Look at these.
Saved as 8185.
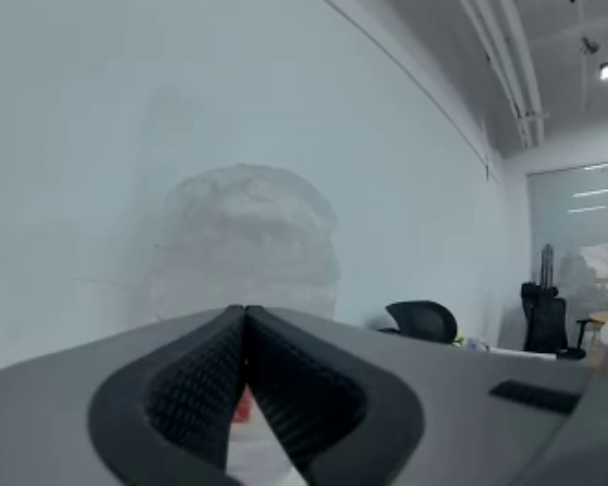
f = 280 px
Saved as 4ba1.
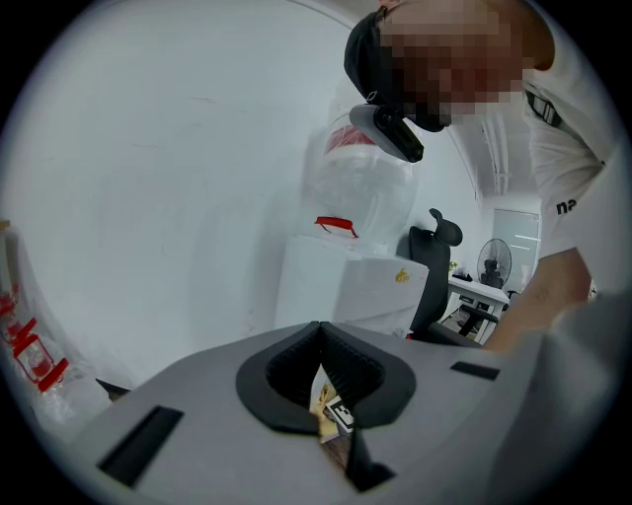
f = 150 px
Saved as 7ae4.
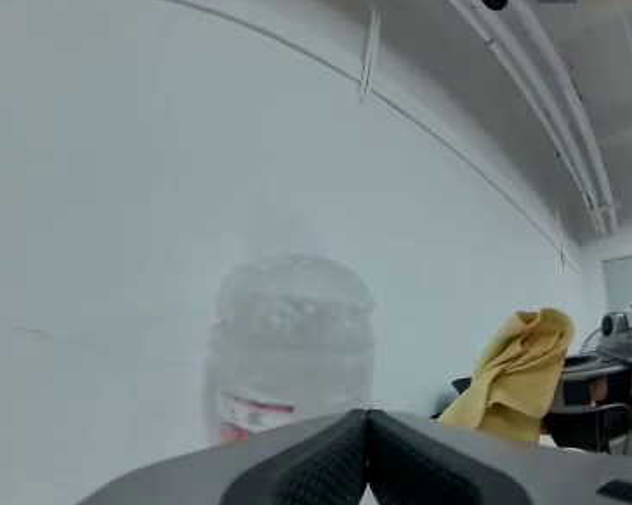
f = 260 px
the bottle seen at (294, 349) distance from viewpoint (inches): 12.3
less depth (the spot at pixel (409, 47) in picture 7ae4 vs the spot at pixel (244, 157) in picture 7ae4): spot at pixel (244, 157) in picture 7ae4
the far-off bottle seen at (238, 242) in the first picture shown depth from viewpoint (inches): 11.3
